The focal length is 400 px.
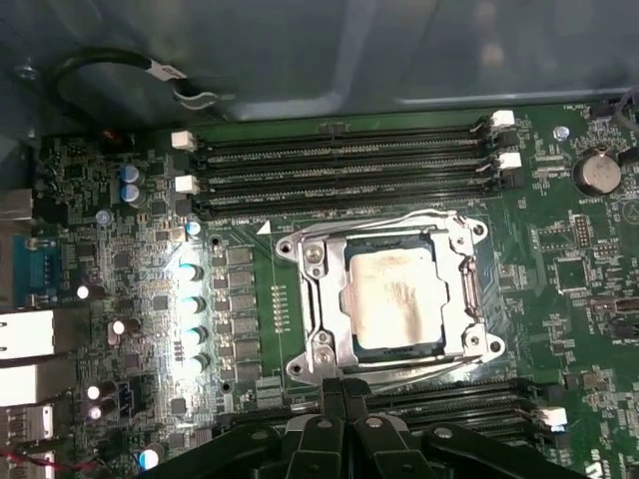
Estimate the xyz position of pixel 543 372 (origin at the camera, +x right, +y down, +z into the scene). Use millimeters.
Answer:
(109, 62, 188)

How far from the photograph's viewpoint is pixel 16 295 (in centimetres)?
16.4

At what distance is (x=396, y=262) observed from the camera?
0.181 m

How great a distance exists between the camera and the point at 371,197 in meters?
0.190

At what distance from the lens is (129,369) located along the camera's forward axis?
175 mm

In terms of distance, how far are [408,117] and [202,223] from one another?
113 mm

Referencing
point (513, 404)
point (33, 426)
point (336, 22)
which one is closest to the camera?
point (336, 22)

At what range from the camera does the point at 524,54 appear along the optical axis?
160 millimetres

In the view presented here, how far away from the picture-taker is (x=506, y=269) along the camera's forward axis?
0.193 meters

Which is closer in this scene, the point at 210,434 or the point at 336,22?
the point at 336,22

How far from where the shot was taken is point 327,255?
18.1 cm

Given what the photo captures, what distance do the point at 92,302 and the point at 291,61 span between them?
0.136 meters

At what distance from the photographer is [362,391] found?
141 mm

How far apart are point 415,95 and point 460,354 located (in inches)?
4.83

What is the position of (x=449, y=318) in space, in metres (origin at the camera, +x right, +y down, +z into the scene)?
(0.060, 0.034, 0.180)

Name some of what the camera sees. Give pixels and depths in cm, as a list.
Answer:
- socket [384,294]: 17.9 cm
- metal cover [334,300]: 17.9 cm

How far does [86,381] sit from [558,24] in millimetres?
238

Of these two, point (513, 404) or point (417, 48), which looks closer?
point (417, 48)
